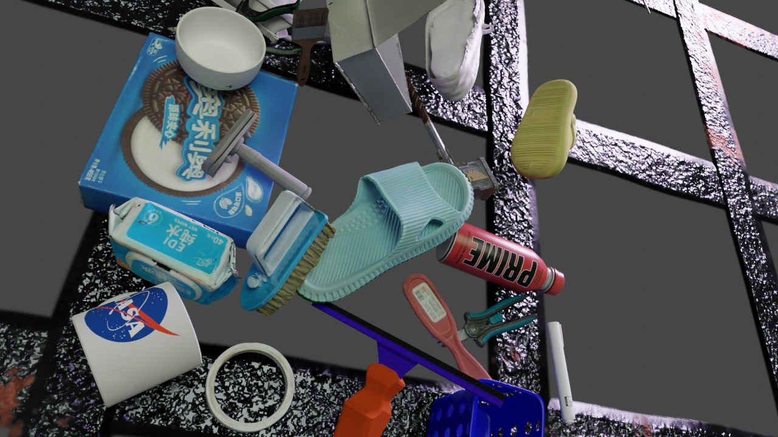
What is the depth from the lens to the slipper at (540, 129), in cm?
90.0
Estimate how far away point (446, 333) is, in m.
0.68
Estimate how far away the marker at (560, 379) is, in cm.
73.9
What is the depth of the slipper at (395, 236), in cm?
68.5
